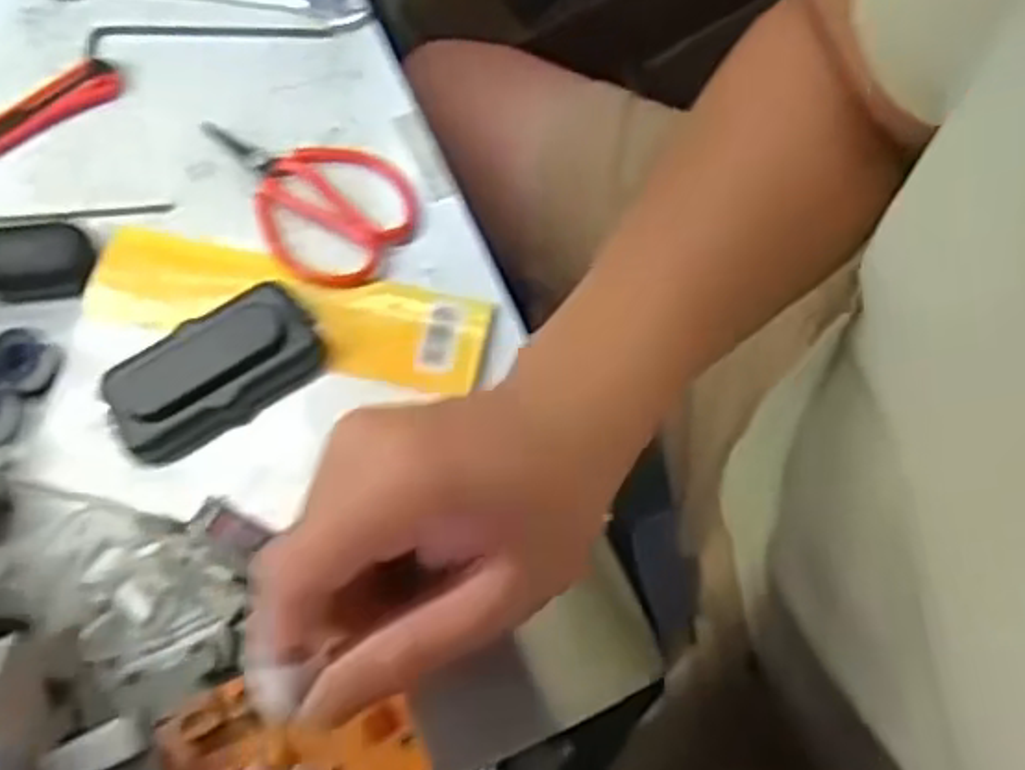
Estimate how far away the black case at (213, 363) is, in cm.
51.1
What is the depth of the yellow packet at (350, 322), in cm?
53.6
